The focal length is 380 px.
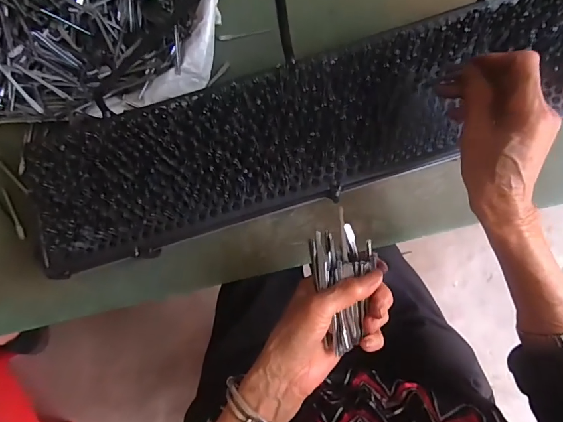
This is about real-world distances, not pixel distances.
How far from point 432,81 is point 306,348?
0.909ft

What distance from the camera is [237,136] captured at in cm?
37.9

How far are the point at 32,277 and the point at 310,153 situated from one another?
36.8cm

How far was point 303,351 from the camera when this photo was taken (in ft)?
1.050

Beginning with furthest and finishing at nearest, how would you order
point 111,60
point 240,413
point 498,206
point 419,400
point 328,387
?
point 111,60
point 328,387
point 419,400
point 240,413
point 498,206

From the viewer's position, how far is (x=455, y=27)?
1.186 ft

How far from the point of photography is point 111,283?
1.551 feet

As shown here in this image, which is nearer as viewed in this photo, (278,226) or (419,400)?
(419,400)

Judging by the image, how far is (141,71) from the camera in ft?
1.535

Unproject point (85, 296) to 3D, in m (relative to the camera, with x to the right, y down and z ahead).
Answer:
(-0.225, 0.098, 0.467)

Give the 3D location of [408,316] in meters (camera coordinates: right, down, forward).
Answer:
(0.146, 0.120, 0.437)

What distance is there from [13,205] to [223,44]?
1.067ft

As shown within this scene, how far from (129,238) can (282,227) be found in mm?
162

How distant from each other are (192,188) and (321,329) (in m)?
0.182

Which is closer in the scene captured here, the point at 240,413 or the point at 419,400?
the point at 240,413

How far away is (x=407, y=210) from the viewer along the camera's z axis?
17.10 inches

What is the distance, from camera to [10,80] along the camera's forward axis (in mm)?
447

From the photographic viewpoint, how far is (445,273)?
978 mm

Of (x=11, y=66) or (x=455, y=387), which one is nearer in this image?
(x=455, y=387)

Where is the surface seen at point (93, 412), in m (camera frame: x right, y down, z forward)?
(-0.464, 0.497, 1.015)

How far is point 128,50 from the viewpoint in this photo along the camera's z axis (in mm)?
483

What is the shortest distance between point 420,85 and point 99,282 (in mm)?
421

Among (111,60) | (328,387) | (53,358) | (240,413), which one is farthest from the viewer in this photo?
(53,358)
